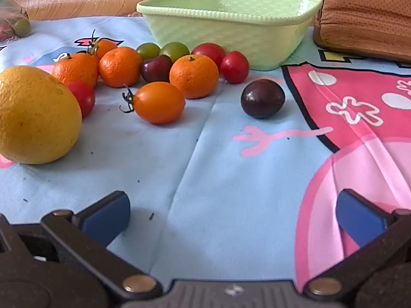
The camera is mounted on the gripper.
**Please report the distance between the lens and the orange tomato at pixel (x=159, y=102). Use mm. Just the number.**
204

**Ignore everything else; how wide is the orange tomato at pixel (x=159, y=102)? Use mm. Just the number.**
36

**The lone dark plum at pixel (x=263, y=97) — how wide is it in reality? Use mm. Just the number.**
30

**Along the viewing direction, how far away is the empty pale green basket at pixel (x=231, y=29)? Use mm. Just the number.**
266

